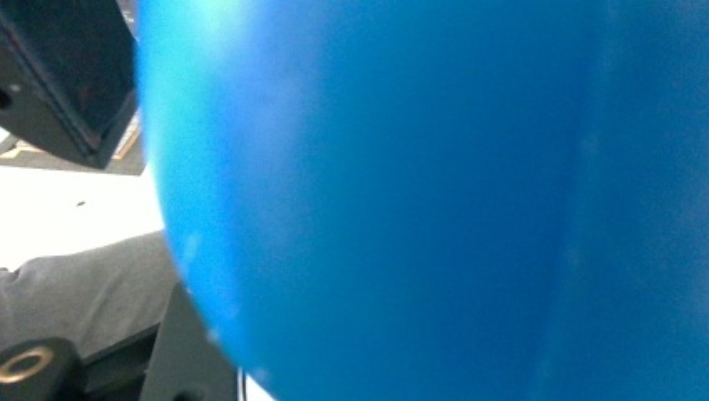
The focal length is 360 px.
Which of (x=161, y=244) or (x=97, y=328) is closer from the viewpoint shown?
(x=97, y=328)

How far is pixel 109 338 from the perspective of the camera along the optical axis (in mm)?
400

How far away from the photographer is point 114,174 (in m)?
1.23

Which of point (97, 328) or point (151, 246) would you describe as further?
point (151, 246)

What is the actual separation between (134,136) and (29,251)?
0.51 metres

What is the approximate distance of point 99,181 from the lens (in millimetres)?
1192

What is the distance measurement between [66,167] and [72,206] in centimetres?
19.9

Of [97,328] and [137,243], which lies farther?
[137,243]

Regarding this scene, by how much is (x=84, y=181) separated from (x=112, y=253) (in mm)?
966

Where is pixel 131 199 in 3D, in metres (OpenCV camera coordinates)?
(-0.712, -0.001, 1.155)

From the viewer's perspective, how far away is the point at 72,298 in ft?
1.30

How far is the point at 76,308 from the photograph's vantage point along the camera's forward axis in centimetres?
39.3

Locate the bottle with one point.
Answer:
(418,201)

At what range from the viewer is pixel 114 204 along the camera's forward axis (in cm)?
113.5

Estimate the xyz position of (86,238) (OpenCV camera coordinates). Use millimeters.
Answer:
(-775, 110, 1043)

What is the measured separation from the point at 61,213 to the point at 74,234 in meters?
0.11

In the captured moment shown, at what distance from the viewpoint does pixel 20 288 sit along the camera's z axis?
389 millimetres

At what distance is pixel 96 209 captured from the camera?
1118mm
